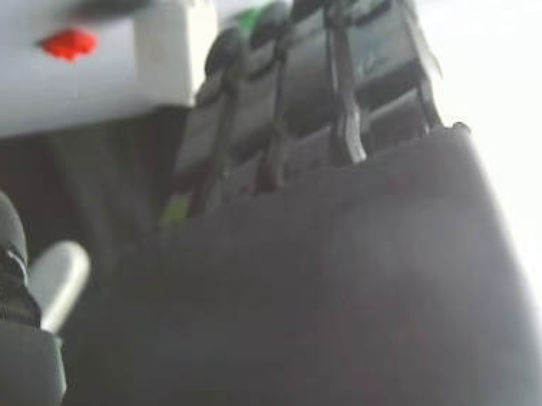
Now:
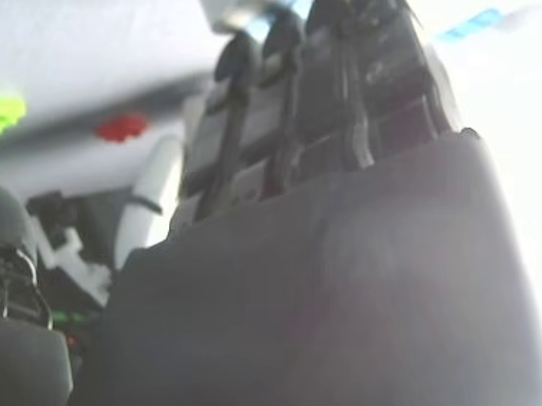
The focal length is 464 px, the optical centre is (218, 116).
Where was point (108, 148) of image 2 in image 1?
[57, 66]
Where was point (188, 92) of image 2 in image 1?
[138, 1]
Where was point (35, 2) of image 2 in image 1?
out of view
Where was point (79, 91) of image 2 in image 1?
out of view
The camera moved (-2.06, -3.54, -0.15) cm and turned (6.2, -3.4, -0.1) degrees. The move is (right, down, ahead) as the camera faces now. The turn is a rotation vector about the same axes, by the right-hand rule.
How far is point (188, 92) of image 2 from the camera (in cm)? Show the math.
Match in image 1: (138, 1)
Lens distortion: small
With the camera's turn undone = (138, 1) rotated by (-6.2, 3.4, 0.1) degrees = (168, 54)
Shift in y = 54 - 92 = -38 px
Pixels from centre = 54 - 116 = -62 px
Depth = (focal length * move down - pixels from centre * move ahead) / shift = (464 * (-3.54) - (-62) * (-0.15)) / (-38) = (-1642.56 - 9.3) / (-38) = -1651.86 / (-38) = 43.5 cm
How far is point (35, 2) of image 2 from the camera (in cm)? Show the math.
Match in image 1: out of view, so can't triangulate
Depth ≈ 21.5 cm
